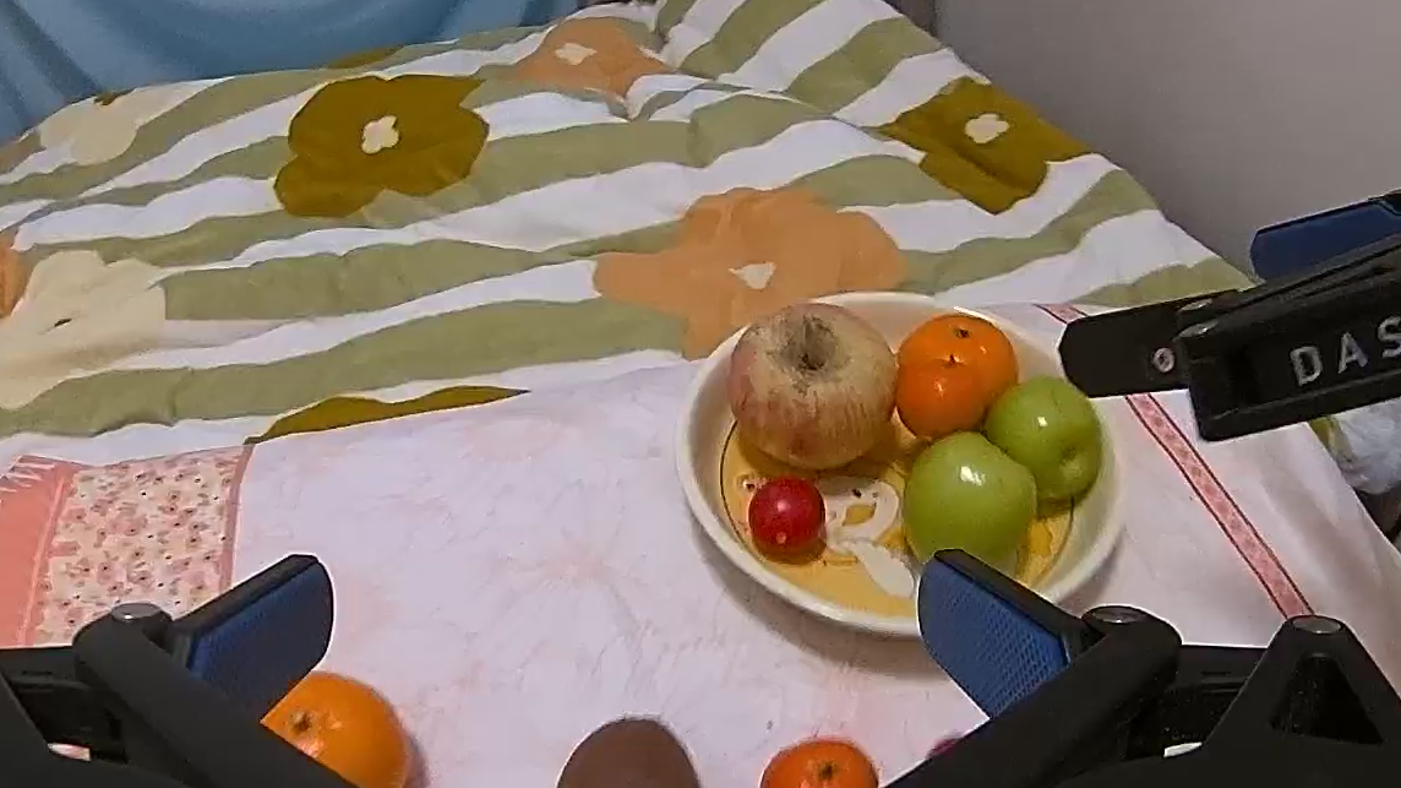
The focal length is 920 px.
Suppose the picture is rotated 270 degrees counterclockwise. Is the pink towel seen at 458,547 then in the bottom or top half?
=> top
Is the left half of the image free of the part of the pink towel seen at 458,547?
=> no
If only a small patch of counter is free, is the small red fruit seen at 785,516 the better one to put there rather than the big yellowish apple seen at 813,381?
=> yes
